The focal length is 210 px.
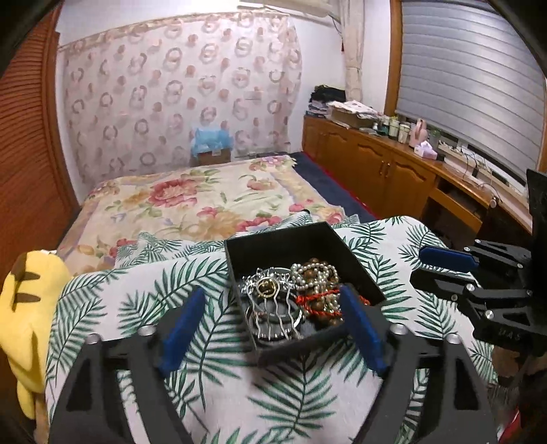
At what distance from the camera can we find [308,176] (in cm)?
118.9

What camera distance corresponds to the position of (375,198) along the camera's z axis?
143.0 cm

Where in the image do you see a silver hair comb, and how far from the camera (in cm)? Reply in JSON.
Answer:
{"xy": [270, 297], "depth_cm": 21.9}

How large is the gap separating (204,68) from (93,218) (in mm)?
1536

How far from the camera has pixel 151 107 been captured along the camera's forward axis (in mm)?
1368

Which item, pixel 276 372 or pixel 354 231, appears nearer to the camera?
pixel 276 372

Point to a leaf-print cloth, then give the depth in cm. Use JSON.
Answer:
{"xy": [144, 290], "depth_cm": 22.2}

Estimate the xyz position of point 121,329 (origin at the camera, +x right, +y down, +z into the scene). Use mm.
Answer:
(-175, 113, 176)

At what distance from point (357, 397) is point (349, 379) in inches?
0.86

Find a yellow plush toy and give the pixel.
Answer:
[24, 307]

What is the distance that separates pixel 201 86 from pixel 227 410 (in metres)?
2.053

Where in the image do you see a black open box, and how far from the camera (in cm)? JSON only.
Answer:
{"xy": [301, 241], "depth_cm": 25.6}

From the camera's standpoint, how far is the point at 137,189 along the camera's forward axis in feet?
3.248

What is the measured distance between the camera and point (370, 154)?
1368mm

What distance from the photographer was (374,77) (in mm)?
1426

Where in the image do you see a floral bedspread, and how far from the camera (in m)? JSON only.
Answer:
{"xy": [205, 195], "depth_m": 0.982}

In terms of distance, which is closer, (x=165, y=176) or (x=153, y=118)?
(x=165, y=176)

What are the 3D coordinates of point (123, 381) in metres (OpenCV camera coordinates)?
(-0.152, 0.152, 0.131)

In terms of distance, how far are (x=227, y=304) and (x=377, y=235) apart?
264mm

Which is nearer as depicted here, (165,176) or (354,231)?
(354,231)

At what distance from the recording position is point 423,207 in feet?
3.483

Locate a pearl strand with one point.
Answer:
(316,273)

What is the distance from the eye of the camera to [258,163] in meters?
1.288
